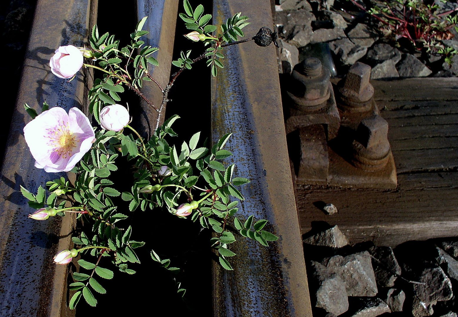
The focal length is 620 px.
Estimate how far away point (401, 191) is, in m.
0.66
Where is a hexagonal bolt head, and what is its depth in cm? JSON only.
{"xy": [309, 83], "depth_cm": 65.2}
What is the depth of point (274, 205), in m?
0.49
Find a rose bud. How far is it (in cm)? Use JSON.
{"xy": [66, 62], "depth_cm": 47.5}
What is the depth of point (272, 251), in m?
0.47
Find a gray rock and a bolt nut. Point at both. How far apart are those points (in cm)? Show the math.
Gray rock: at (354, 273), depth ≈ 61.2 cm
Bolt nut: at (371, 144), depth ≈ 65.1 cm
Offset across the image ≈ 13.0 cm
Depth offset = 65.1 - 61.2 = 3.9 cm
Straight-line distance = √(offset across the image² + depth offset²) = √(13.0² + 3.9²) = 13.6 cm
